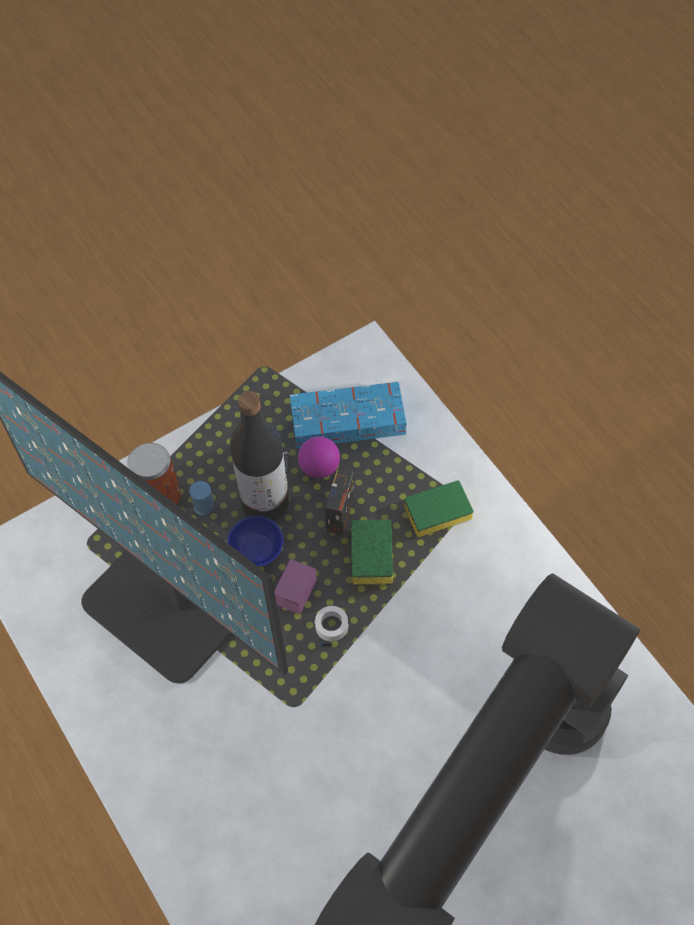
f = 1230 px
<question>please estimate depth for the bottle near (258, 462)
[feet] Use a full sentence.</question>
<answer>Along the camera's viewing axis, the bottle near (258, 462) is 5.9ft out.</answer>
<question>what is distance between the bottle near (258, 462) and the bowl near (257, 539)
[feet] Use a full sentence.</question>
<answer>The estimated distance from the bowl near (257, 539) to the bottle near (258, 462) is 0.6ft.</answer>
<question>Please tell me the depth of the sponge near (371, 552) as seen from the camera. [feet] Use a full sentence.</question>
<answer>In this image, the depth of the sponge near (371, 552) is roughly 6.2ft.</answer>
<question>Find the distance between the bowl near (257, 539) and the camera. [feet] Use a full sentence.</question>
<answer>The estimated depth of the bowl near (257, 539) from the camera is 6.3ft.</answer>
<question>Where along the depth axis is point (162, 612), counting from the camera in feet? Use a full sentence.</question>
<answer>Point (162, 612) has a depth from the camera of 6.1ft.</answer>
